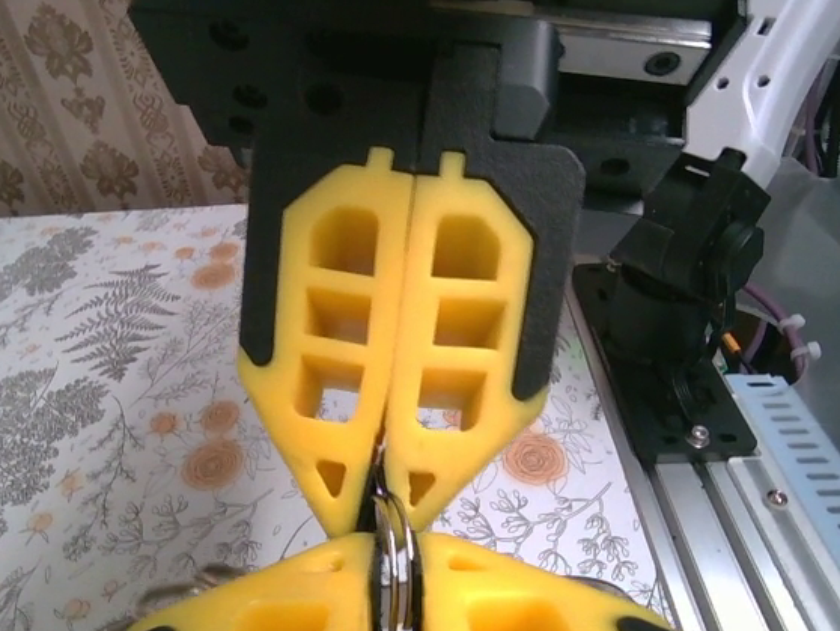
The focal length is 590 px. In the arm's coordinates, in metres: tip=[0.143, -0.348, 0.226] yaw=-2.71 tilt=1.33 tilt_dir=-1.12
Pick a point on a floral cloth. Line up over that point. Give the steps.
Floral cloth: at (86, 455)
Spot straight below the gripper: (395, 558)
Error right in the picture ≈ -0.221 m
Error up in the picture ≈ 0.201 m
Picture right, in the arm's axes = (cos(yaw), sin(yaw)) = (cos(-2.71), sin(-2.71)) = (-0.908, -0.418)
Picture up, in the arm's axes = (-sin(yaw), cos(yaw)) = (0.418, -0.908)
Move = error right × picture right + error up × picture up = -0.221 × (-0.908, -0.418) + 0.201 × (0.418, -0.908) = (0.285, -0.090) m
New position = tip + move = (0.143, -0.348) + (0.285, -0.090) = (0.428, -0.438) m
Distance to move = √(0.285² + (-0.090)²) = 0.299 m
Lined up before the move (within 0.02 m)? 0.299 ≥ 0.02, so no
